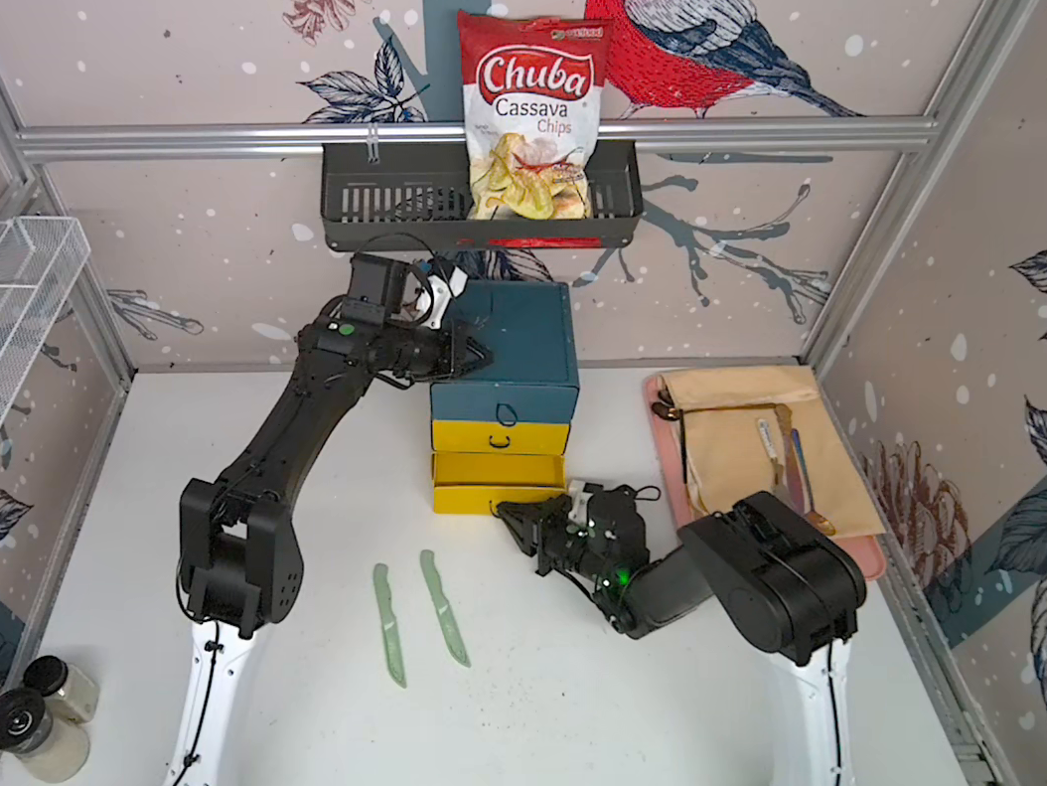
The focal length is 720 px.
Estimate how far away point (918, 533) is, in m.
1.02
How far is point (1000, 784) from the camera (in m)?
0.84
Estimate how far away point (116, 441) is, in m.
1.15
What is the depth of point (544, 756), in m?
0.83
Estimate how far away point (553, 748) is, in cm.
84.2
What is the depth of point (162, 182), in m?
1.02
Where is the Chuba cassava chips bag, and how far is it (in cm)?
(533, 88), 83.5 cm
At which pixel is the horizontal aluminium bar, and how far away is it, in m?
(773, 137), 0.946 m
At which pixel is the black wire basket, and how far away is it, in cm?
(376, 195), 95.8 cm
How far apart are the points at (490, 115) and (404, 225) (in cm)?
26.1
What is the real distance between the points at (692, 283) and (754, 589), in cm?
73.9
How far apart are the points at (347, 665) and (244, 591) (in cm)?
32.7
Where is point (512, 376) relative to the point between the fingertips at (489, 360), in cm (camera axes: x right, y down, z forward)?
2.7, 2.2, -2.0
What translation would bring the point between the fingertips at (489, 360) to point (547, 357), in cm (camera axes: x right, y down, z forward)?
7.6, -0.4, 0.3
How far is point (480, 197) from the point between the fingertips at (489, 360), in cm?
20.3
